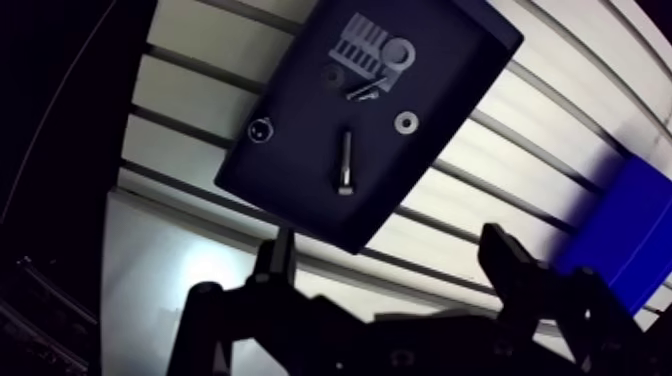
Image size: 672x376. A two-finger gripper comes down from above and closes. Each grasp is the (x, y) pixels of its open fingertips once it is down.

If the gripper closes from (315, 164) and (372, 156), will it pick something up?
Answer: Yes

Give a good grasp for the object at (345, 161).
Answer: [[323, 163], [365, 157]]

